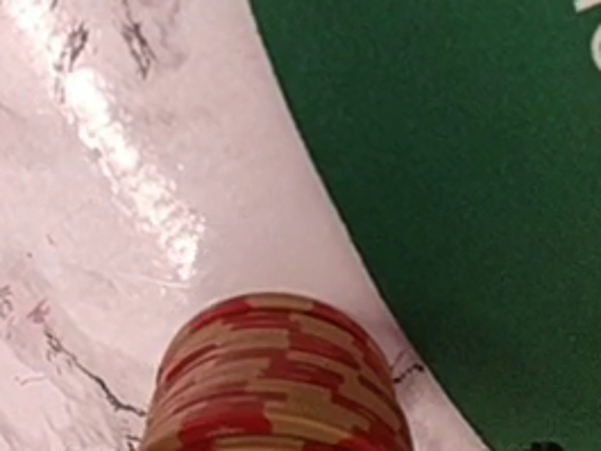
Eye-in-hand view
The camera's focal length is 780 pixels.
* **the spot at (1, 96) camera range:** 117 mm
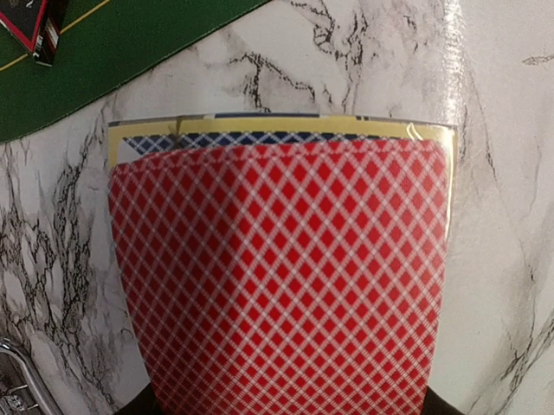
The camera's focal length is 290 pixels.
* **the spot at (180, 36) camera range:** 77 mm
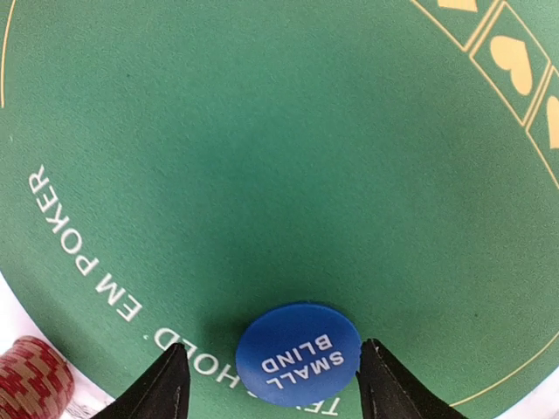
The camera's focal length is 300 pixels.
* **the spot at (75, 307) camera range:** 100 mm
